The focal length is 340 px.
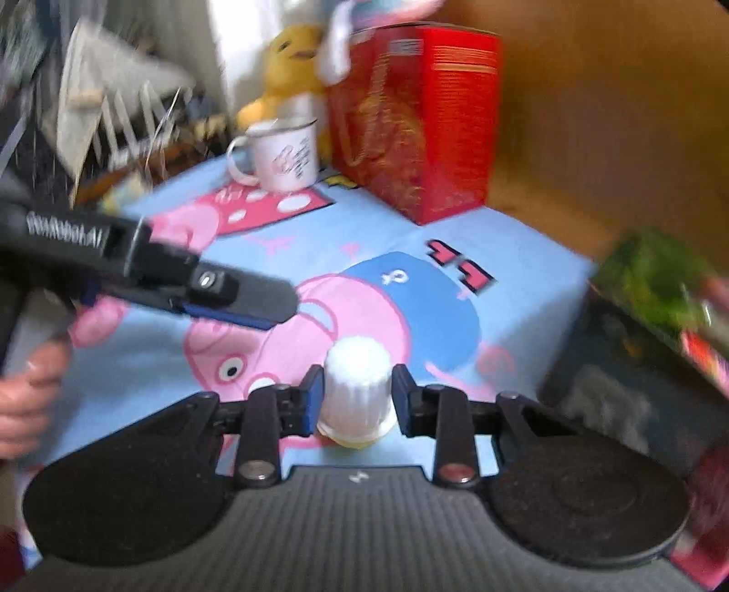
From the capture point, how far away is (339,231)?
0.323m

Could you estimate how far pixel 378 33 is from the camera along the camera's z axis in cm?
25.1

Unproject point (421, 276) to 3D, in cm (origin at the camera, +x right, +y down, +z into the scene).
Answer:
(5.2, -1.2, 26.2)

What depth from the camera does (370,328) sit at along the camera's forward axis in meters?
0.224

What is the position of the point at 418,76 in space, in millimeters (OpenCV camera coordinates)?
(53, -178, 238)

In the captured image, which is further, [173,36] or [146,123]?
[173,36]

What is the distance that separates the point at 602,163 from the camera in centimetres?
24.3

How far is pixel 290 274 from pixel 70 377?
0.215 meters

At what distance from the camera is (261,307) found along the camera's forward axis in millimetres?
126

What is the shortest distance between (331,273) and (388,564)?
0.798 ft

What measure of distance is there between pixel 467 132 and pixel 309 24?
240mm

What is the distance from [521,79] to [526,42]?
0.044 meters

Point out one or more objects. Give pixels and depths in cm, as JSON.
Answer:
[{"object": "small white ribbed bottle", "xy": [358, 387], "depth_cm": 12.7}, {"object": "red gift box", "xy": [424, 123], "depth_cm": 26.2}, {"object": "blue cartoon cloth", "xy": [387, 228], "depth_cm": 32.2}]

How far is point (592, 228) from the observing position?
279 mm

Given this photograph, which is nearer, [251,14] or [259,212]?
[259,212]

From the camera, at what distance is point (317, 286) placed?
26.2 centimetres

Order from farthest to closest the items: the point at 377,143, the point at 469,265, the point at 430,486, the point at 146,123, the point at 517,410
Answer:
the point at 146,123, the point at 377,143, the point at 469,265, the point at 517,410, the point at 430,486

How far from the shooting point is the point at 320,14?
274mm
